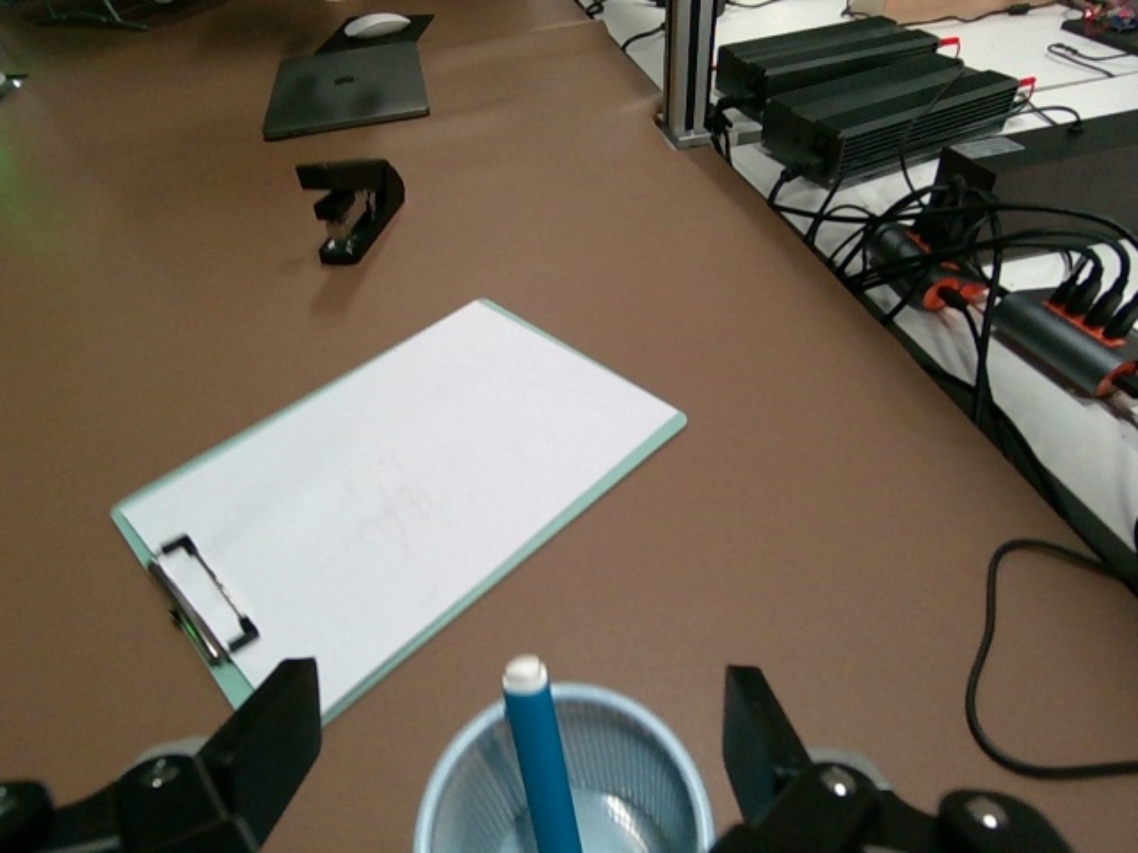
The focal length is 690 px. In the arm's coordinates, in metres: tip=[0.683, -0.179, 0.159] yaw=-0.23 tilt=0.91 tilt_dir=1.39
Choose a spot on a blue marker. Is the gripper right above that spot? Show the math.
Blue marker: at (537, 756)
Spot straight below the gripper: (558, 797)
Gap right in the image ≈ -0.006 m
Gap up in the image ≈ 0.008 m
Image right, in the arm's axes = (cos(yaw), sin(yaw)) = (cos(-0.23), sin(-0.23)) = (0.974, -0.228)
Image up, in the arm's axes = (-sin(yaw), cos(yaw)) = (0.228, 0.974)
Move = gap right × image right + gap up × image up = -0.006 × (0.974, -0.228) + 0.008 × (0.228, 0.974) = (-0.004, 0.009) m
Target = tip + move = (0.683, -0.179) + (-0.004, 0.009) = (0.679, -0.170) m
Distance to move = √((-0.004)² + 0.009²) = 0.010 m
Lined up (within 0.02 m)? 0.010 < 0.02, so yes
